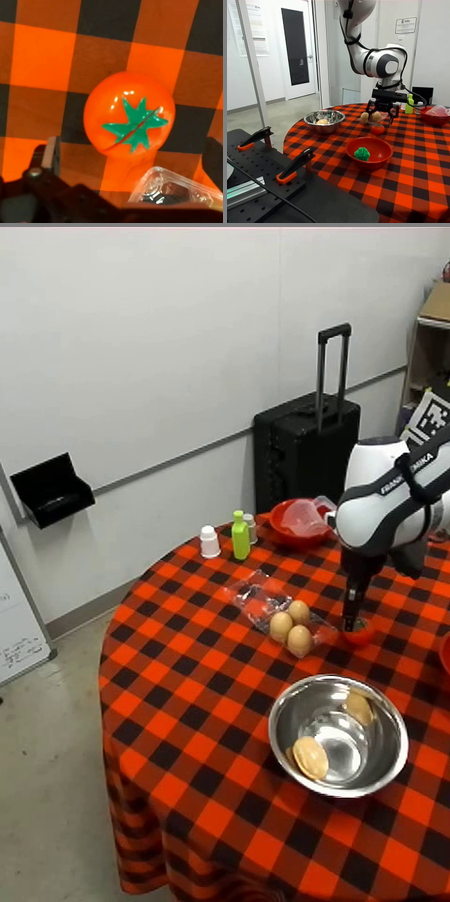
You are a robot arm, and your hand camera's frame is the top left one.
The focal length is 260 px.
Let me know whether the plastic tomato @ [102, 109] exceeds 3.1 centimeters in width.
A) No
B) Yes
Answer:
B
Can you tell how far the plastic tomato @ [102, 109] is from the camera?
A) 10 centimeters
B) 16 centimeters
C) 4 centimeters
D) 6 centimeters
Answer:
B
